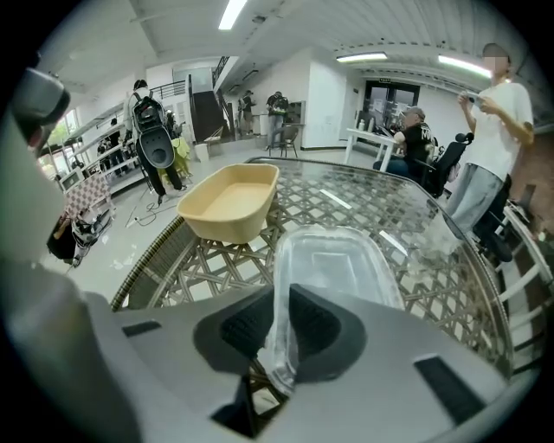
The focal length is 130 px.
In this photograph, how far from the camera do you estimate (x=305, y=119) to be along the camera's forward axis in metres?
2.812

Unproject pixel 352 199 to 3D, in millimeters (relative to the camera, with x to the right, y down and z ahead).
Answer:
(155, -47, 262)

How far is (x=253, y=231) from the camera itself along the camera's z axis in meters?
0.151

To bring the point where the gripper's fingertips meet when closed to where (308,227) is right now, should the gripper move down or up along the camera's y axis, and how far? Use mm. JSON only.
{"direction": "up", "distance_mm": 44}

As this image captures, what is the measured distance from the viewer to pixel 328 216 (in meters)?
0.217

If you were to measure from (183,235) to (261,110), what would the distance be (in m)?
4.961

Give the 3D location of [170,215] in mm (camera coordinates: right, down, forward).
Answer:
(-1256, -69, 1238)

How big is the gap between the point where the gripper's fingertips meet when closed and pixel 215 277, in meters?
0.076

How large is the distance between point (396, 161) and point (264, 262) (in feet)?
5.936

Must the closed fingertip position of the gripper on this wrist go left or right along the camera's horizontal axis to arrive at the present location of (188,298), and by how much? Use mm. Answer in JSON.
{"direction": "left", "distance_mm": 97}

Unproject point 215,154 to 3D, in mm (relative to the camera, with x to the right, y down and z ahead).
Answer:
(-1713, -1758, 3028)

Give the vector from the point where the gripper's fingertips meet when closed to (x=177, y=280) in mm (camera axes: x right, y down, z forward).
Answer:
(-122, 21, 23)

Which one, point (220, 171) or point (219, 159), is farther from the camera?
point (219, 159)

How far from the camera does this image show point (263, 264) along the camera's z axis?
14.9cm

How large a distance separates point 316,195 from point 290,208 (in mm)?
78

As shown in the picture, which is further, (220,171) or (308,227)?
(220,171)

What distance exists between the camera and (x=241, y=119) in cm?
373.9

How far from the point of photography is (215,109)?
3791mm

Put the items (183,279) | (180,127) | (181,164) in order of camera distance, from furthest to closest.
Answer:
(180,127), (181,164), (183,279)

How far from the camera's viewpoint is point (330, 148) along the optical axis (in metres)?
3.716

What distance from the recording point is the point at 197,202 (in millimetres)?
178

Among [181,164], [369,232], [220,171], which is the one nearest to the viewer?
[369,232]

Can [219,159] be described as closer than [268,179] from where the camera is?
No

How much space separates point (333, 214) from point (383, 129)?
1.924 meters

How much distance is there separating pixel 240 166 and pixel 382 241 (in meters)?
0.289

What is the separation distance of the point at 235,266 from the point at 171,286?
3.40 inches

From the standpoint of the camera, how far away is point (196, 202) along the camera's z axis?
6.88 inches
